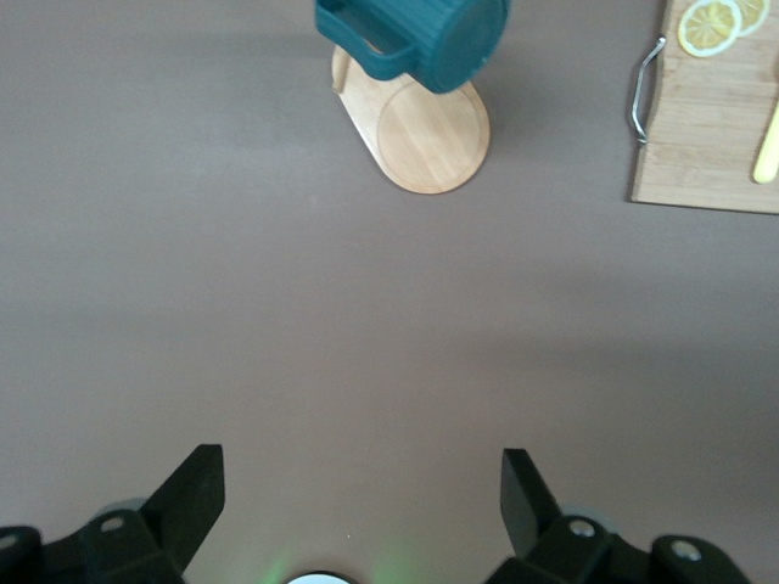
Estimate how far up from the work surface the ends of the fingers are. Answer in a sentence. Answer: The tips are 432 mm up.
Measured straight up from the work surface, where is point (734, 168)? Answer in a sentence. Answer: It's 17 mm up.
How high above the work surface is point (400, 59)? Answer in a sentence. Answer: Its height is 279 mm.
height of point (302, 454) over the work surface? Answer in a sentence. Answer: It's 0 mm up.
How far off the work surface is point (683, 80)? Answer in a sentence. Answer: It's 18 mm up.
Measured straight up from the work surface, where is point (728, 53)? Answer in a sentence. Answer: It's 18 mm up.
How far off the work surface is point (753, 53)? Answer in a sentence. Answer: It's 18 mm up.
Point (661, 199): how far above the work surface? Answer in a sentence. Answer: It's 17 mm up.
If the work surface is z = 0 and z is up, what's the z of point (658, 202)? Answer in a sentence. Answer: It's 17 mm up.
